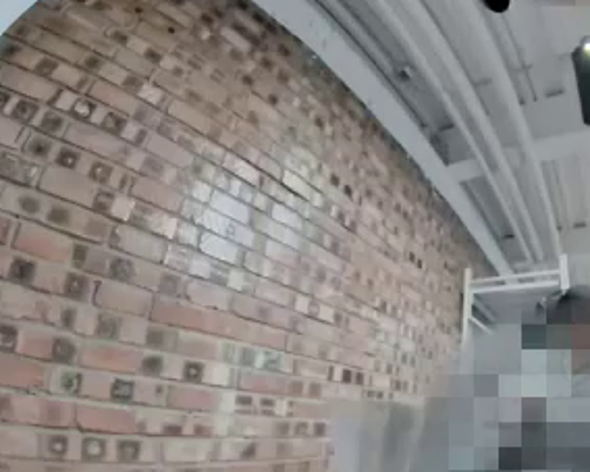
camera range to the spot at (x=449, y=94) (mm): 1500
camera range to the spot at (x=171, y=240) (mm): 741
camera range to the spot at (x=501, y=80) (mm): 1284
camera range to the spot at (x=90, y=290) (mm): 601
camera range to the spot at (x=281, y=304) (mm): 883
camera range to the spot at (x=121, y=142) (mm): 726
